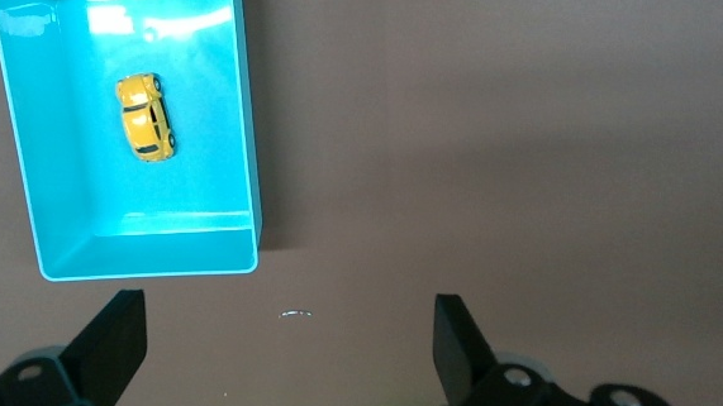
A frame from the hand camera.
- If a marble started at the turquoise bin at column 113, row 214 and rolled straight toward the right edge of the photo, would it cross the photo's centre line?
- yes
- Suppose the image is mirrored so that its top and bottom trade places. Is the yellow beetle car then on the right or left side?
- left
